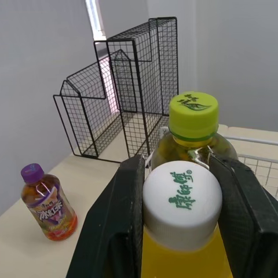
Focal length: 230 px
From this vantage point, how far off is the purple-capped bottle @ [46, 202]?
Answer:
372 millimetres
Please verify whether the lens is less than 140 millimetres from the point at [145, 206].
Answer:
yep
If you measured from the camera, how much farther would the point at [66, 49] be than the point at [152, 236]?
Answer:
674 millimetres
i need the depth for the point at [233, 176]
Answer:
72 millimetres
